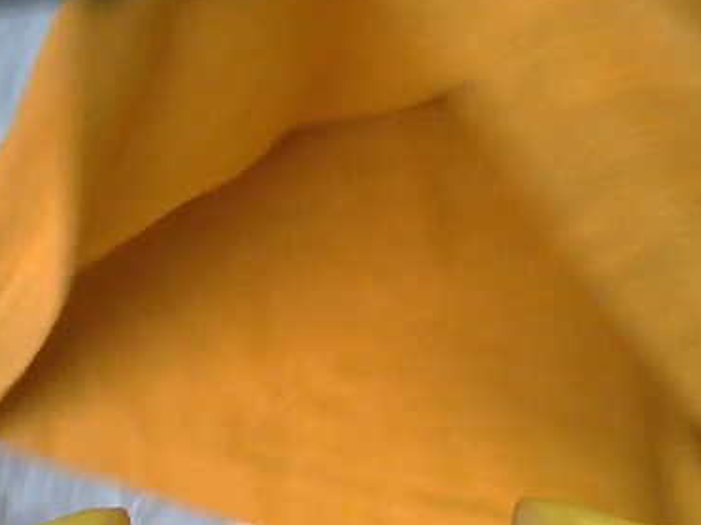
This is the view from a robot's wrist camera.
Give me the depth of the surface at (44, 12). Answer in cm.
36.3 centimetres
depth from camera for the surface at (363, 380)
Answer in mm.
220 millimetres
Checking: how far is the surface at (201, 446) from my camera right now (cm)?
23.7 centimetres
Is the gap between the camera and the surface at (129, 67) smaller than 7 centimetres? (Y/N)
N
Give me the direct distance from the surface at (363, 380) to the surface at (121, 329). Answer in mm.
100 millimetres
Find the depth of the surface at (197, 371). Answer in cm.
24.7 centimetres
